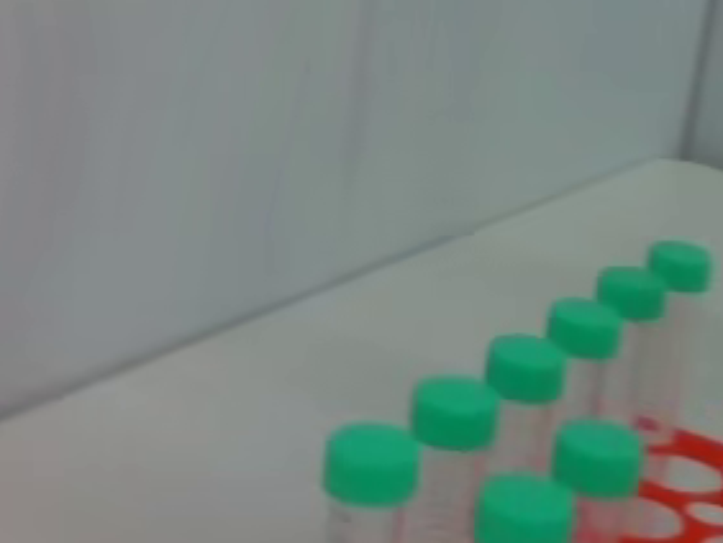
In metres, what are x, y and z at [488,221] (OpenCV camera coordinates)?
(0.069, -0.027, 0.850)

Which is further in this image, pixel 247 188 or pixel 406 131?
pixel 406 131

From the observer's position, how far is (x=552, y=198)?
90.5cm

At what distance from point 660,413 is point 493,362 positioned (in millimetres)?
115

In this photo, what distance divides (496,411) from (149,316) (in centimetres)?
29.5

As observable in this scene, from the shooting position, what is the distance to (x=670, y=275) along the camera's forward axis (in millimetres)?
481

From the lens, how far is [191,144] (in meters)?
0.63

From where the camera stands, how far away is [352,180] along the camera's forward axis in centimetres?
72.9

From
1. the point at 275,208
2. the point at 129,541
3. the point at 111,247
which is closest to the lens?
the point at 129,541

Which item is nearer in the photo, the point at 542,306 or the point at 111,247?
the point at 111,247

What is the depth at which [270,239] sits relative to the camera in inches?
27.24

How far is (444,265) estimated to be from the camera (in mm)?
789

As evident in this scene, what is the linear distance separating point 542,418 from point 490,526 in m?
0.08

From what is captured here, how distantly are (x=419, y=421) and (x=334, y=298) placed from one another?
36.4 cm

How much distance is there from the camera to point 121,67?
0.58 m

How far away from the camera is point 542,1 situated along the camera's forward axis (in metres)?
0.82

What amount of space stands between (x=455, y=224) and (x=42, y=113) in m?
0.31

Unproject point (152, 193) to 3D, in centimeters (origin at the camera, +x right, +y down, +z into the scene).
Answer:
(-8.2, -3.1, 62.0)

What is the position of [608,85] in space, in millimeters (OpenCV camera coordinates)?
(147, -111, 916)

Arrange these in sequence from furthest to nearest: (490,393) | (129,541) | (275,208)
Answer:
1. (275,208)
2. (129,541)
3. (490,393)

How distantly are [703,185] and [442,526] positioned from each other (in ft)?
2.08

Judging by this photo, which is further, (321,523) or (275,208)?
(275,208)

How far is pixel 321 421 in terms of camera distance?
2.012ft
